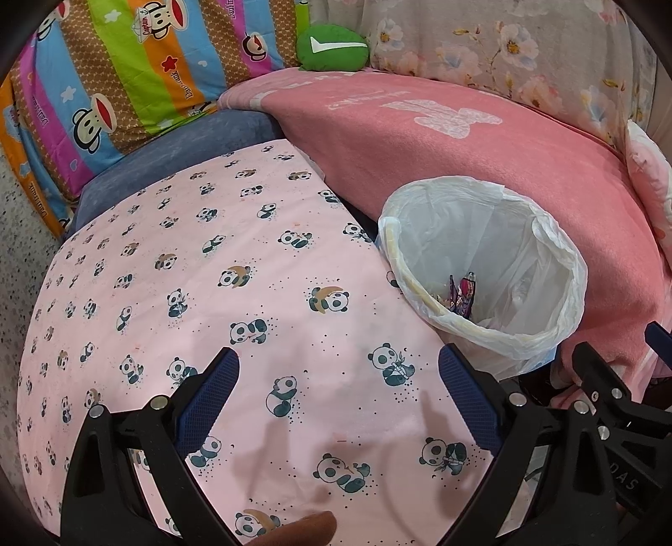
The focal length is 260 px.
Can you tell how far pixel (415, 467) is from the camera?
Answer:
Close to 0.133 m.
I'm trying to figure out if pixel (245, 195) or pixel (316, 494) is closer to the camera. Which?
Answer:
The nearer one is pixel (316, 494).
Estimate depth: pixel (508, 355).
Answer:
0.164 m.
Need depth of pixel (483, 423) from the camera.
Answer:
Around 0.062 m.
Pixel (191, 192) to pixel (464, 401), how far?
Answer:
Looks like 0.461 m.
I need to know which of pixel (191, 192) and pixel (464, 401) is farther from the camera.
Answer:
Pixel (191, 192), by depth.
